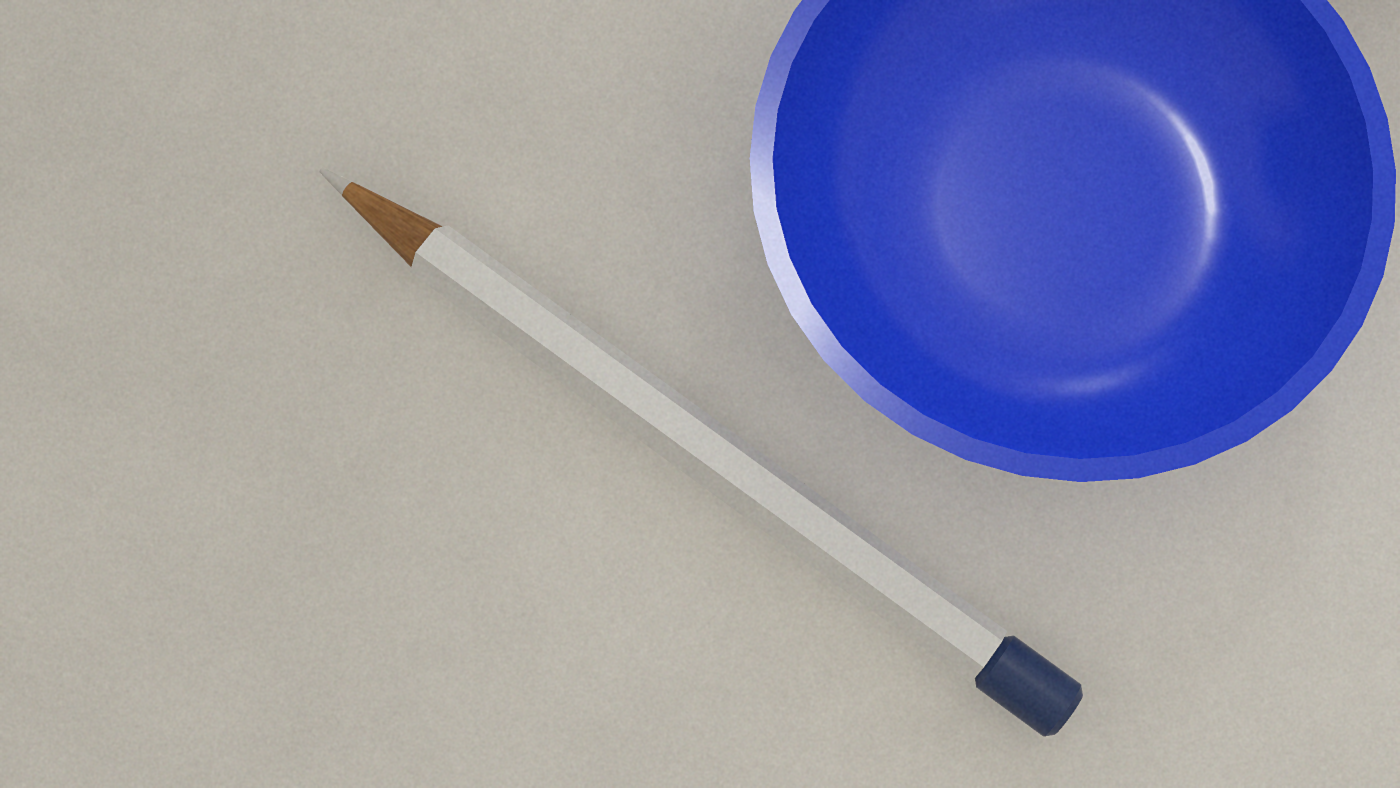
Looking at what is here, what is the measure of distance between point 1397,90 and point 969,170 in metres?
0.07

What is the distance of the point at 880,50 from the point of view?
269 mm

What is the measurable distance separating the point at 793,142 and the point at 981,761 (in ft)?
0.28

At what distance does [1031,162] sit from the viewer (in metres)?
0.27

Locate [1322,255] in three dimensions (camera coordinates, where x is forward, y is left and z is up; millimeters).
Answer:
(257, -84, 19)

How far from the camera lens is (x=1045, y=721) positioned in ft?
0.82

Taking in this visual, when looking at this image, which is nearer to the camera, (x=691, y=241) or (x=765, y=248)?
(x=765, y=248)

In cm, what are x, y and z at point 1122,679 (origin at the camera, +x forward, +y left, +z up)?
(25.8, -5.7, -3.8)

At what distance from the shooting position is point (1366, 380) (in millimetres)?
267

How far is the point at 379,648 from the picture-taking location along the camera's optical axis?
25.9cm

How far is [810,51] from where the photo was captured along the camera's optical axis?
0.26m

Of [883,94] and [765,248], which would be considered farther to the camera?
[883,94]

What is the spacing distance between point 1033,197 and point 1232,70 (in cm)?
3.3

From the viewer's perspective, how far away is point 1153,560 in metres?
0.26

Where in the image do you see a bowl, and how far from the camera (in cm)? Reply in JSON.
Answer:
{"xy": [1075, 217], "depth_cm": 26.9}

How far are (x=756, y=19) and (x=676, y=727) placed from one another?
10.3 centimetres

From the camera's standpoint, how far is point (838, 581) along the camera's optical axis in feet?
0.84
